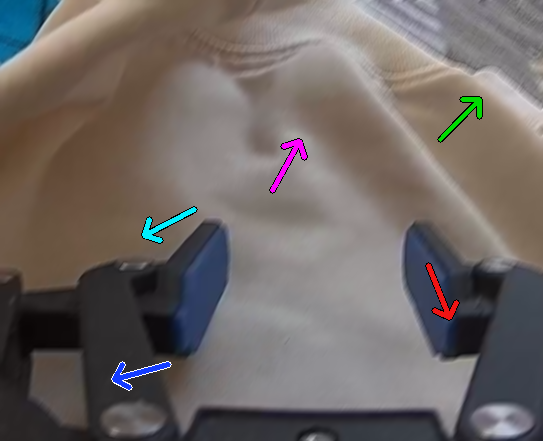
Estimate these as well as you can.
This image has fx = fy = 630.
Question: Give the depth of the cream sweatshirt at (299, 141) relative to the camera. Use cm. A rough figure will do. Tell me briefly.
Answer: Estimated at 21 centimetres.

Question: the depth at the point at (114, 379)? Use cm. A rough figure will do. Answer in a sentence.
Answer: The point at (114, 379) sits about 7 centimetres away.

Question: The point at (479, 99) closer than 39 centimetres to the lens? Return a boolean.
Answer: true

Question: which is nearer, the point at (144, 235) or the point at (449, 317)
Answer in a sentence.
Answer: The nearer one is the point at (449, 317).

